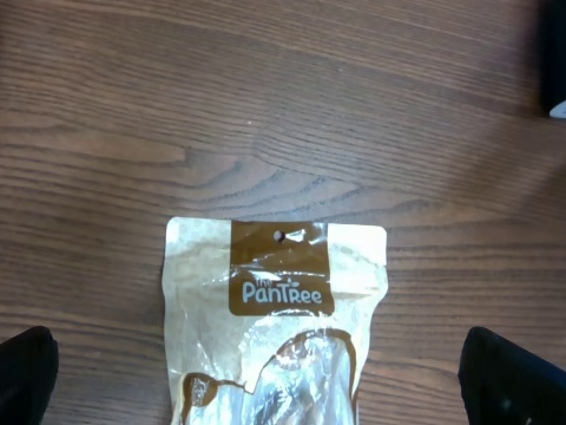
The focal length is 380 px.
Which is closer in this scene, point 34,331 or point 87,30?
point 34,331

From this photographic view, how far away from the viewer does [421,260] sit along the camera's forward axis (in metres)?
0.299

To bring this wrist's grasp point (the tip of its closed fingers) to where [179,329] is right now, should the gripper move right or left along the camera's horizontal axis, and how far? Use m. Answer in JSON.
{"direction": "left", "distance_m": 0.058}

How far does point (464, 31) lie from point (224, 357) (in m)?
0.308

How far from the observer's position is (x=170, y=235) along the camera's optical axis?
0.257 metres

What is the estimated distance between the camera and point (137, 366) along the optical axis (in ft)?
0.813

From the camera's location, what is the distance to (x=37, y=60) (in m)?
0.242

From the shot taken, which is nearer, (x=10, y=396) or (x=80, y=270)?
(x=10, y=396)

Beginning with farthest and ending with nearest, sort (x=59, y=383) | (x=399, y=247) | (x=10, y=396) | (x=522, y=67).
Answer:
(x=522, y=67), (x=399, y=247), (x=59, y=383), (x=10, y=396)

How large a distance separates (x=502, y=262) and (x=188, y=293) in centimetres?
24.6

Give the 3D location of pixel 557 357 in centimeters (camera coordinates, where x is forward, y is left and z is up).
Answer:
(32.3, -21.9, -11.6)

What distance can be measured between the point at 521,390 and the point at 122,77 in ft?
0.882

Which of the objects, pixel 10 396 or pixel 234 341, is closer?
pixel 10 396

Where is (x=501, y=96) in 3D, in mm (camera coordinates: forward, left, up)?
(322, -176, 94)

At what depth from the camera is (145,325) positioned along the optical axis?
250 mm

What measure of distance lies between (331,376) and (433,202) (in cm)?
15.0

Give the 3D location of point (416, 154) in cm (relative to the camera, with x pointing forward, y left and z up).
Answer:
(30.3, -10.2, 4.5)

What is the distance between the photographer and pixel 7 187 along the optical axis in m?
0.234

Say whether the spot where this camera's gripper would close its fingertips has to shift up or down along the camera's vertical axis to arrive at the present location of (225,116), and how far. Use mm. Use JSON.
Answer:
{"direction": "up", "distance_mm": 102}

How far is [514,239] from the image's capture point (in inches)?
12.56

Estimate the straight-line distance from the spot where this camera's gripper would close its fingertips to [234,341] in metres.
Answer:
0.154

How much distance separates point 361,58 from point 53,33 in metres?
0.219

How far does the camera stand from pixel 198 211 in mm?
262

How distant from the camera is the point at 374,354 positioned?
0.943 feet

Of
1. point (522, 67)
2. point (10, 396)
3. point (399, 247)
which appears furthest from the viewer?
point (522, 67)

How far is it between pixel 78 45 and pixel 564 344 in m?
0.433

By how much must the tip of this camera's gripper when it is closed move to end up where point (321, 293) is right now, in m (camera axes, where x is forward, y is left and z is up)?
(0.164, -0.034, -0.020)
